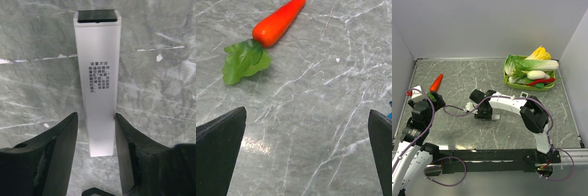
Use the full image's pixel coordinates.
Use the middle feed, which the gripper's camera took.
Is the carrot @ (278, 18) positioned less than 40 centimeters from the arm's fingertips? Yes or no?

Yes

